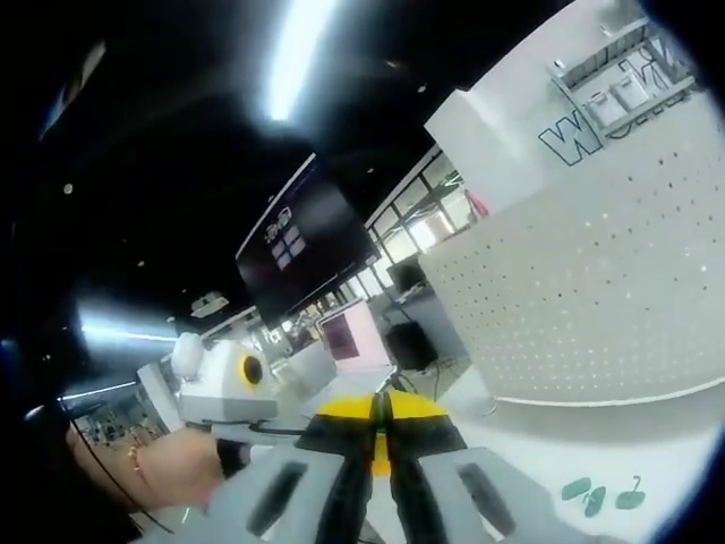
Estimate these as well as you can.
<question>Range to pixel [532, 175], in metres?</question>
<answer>It's 2.03 m away.</answer>
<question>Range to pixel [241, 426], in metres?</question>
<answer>It's 0.13 m away.</answer>
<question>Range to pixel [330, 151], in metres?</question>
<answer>It's 2.63 m away.</answer>
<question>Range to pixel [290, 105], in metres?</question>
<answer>It's 1.54 m away.</answer>
